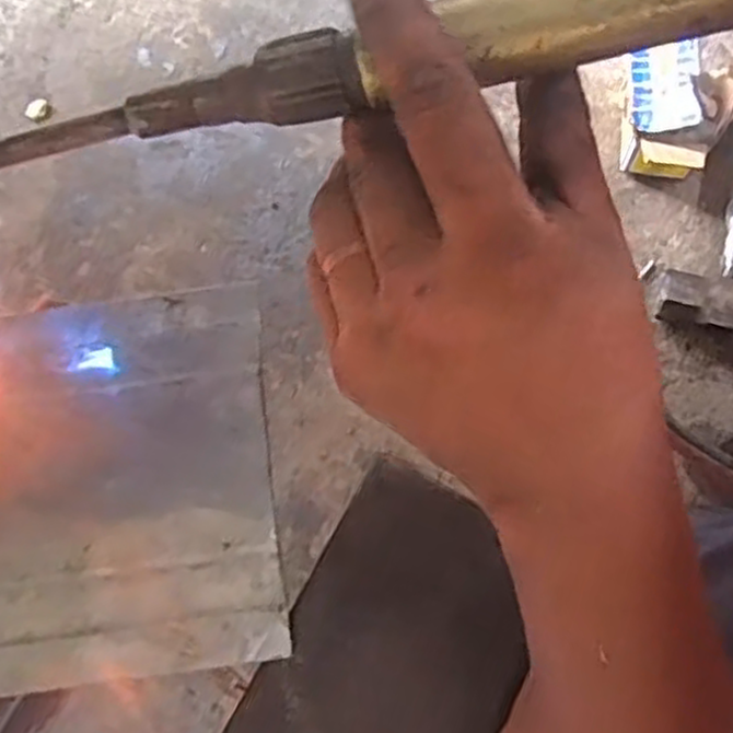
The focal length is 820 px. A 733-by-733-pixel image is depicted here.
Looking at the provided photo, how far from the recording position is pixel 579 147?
0.238 metres

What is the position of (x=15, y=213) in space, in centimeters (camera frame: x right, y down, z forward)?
(-38.8, -17.6, 97.6)

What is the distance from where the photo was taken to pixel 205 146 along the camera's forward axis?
0.947 m

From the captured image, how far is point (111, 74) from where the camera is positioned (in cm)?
99.1

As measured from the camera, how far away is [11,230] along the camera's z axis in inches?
38.32

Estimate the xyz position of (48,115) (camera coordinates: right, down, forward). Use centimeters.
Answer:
(-35.9, -29.3, 98.5)

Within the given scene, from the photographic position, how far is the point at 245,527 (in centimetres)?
35.9

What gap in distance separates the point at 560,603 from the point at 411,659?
0.337ft

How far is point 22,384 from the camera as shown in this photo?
392 mm

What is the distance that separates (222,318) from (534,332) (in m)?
0.206

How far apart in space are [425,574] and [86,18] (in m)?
0.885

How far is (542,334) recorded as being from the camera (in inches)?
8.29

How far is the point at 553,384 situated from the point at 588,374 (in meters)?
0.010

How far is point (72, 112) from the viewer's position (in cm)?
98.8

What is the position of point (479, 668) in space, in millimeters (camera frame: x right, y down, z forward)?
(48, 122, 343)

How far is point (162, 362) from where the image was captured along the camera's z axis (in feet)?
1.261
